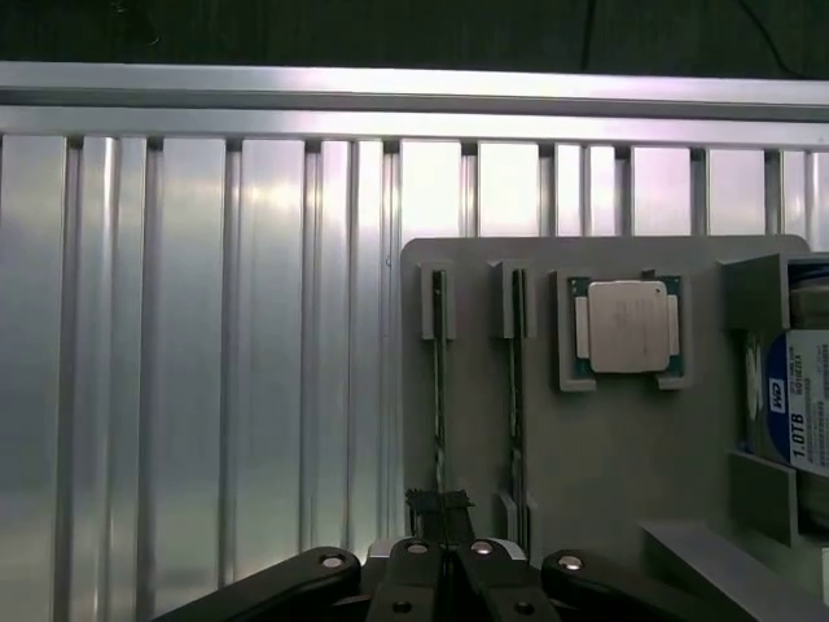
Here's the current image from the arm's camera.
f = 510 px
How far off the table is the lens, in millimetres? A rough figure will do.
258 millimetres.
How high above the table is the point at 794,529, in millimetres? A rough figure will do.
47 millimetres.
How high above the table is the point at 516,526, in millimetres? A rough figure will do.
26 millimetres.
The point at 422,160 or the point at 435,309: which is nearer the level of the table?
The point at 422,160.
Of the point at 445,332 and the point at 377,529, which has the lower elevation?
The point at 377,529.
